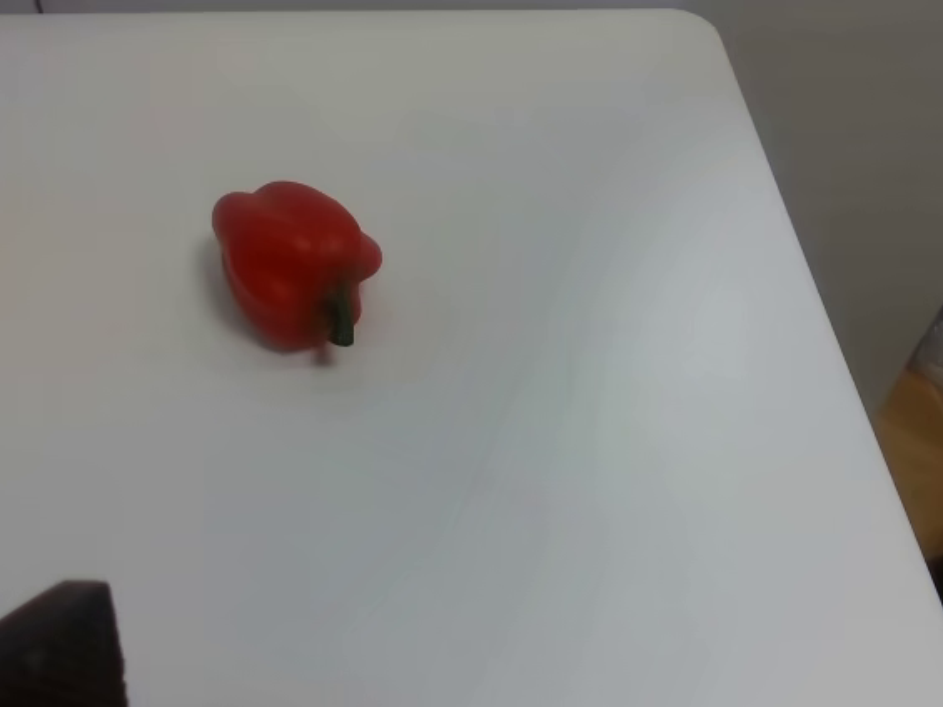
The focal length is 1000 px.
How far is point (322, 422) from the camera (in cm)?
40.9
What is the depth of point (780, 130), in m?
0.82
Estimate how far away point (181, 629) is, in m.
0.35
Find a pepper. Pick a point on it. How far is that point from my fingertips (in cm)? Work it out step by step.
Where the fingertips would meet: at (559, 663), depth ≈ 12.0 cm
Pepper: at (294, 260), depth ≈ 39.8 cm
Forward = object depth - fingertip depth = 39.8 - 12.0 = 27.8 cm
Right of the fingertips ≈ -9.4 cm
Down from the fingertips ≈ -8.8 cm
Distance = √(forward² + right² + down²) = √(27.8² + (-9.4)² + (-8.8)²) = 30.6 cm
